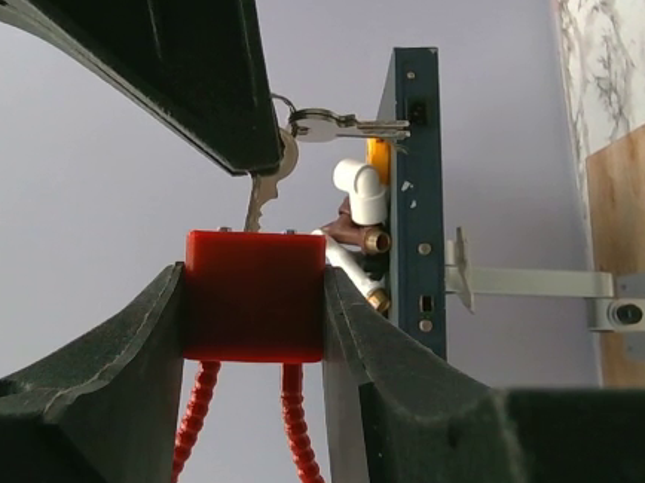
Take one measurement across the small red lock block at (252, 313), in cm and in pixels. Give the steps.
True size ~ 2.9 cm
Endpoints: (251, 362), (255, 234)
Apparent size = sqrt((255 - 251)**2 + (362 - 234)**2) = 128 px
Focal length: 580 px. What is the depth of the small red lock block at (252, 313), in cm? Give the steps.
Distance = focal length * true size / apparent size = 580 * 2.9 / 128 = 13.1 cm
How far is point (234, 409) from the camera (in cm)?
76.0
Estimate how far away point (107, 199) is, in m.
0.83
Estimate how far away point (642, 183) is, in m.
0.68
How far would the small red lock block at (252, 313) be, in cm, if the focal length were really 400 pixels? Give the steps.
Distance = focal length * true size / apparent size = 400 * 2.9 / 128 = 9.1 cm
